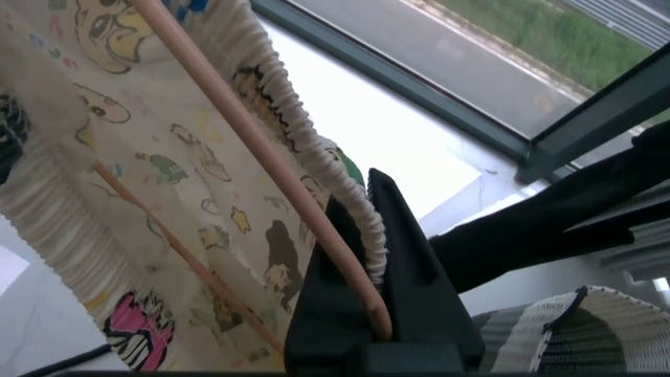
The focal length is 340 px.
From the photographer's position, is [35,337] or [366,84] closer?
[35,337]

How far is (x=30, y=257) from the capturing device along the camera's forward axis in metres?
0.83

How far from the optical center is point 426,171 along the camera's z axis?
1.04 meters

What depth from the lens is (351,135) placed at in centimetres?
104.4

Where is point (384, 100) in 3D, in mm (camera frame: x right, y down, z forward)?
(168, -286, 1106)

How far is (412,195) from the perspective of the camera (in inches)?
39.76

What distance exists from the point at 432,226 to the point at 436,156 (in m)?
0.23

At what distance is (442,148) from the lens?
3.534 ft

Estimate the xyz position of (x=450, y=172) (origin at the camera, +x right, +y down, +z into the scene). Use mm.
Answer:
(365, -48, 1051)

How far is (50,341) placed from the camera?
30.90 inches

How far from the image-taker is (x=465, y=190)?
1034mm

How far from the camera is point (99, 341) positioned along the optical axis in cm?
81.3

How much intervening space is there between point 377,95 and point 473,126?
325 mm

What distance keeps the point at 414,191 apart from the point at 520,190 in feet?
1.17

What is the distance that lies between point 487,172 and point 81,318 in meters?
1.19

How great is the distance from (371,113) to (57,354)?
1.03 meters

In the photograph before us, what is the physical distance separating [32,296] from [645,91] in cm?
149.9

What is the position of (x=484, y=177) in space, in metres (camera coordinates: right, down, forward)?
(0.474, -0.032, 1.061)

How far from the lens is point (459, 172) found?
3.462 feet
